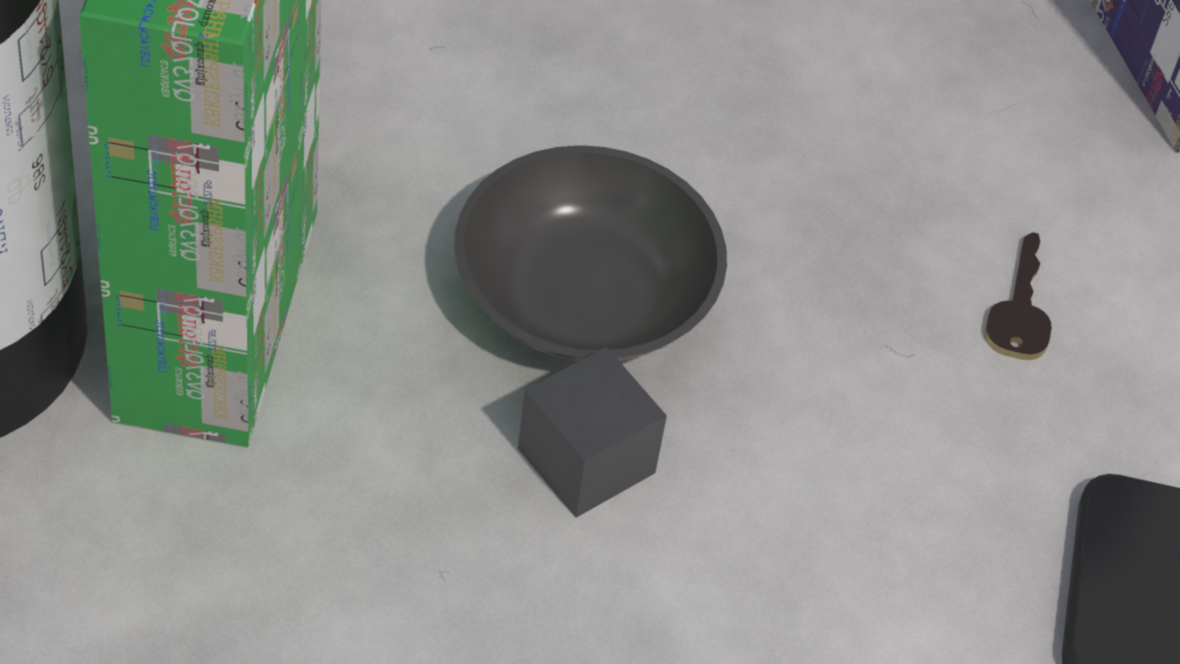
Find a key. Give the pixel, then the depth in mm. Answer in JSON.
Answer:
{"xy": [1021, 313], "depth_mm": 840}

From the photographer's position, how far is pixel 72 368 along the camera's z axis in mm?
793

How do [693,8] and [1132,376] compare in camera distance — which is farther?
[693,8]

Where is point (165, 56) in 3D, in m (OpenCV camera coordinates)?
(-0.103, -0.067, 0.659)

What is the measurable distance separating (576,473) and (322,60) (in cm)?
19.1

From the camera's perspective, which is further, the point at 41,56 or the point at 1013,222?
the point at 1013,222

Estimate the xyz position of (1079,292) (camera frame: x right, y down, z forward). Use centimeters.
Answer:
(15.4, -1.2, 85.1)

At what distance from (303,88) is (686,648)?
19.1cm

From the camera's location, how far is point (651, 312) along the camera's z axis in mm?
825

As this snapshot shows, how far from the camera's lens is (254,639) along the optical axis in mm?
748

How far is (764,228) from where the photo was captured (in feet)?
2.805

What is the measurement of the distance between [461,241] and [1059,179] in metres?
0.203

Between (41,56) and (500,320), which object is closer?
(41,56)

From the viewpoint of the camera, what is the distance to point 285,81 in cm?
72.8

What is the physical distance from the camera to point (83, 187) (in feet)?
2.755

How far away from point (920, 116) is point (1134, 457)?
0.144m

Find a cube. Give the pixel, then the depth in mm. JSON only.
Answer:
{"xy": [591, 431], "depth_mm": 765}

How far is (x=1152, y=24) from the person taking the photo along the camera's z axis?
889mm

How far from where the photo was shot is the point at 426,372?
80.9 centimetres
